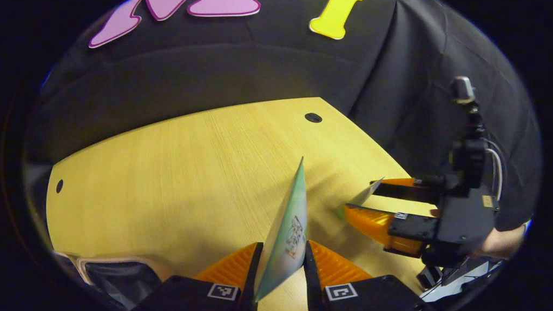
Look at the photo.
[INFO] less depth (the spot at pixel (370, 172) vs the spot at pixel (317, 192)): the spot at pixel (317, 192)
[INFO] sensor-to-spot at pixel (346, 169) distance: 37 cm
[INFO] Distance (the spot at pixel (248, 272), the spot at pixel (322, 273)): 4 cm
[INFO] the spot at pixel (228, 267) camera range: 8 cm
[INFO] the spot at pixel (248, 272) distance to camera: 8 cm
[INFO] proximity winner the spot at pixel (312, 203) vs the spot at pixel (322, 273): the spot at pixel (322, 273)
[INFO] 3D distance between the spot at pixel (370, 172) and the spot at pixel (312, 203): 20 cm
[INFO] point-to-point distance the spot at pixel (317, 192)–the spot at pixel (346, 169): 11 cm
